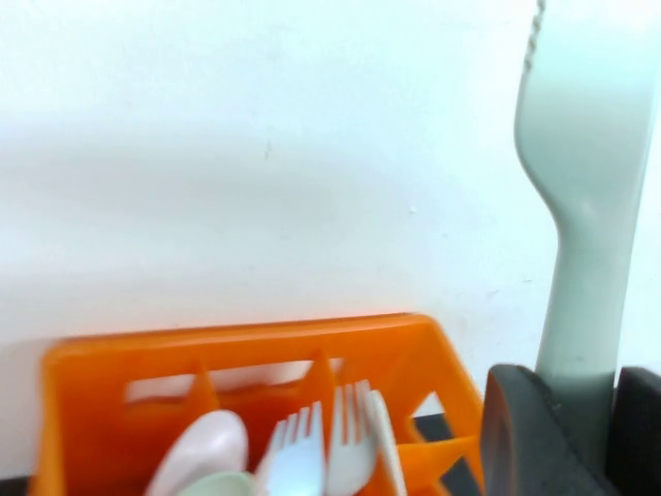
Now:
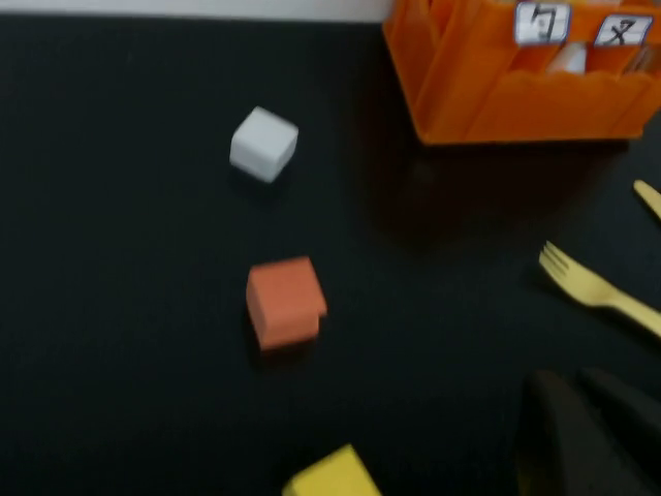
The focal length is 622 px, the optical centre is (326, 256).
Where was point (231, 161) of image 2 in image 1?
out of view
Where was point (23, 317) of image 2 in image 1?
out of view
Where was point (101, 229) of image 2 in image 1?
out of view
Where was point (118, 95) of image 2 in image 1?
out of view
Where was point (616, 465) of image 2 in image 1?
on the gripper
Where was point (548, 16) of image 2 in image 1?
out of view
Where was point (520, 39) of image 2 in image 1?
out of view
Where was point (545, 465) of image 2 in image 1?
on the gripper
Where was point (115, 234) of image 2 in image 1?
out of view
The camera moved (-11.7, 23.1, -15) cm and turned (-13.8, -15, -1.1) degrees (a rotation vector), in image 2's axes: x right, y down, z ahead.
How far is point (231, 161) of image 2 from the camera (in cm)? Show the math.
Match in image 1: out of view, so can't triangulate
Estimated depth: about 45.7 cm
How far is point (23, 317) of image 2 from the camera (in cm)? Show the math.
Match in image 1: out of view, so can't triangulate
Estimated depth: about 36.5 cm
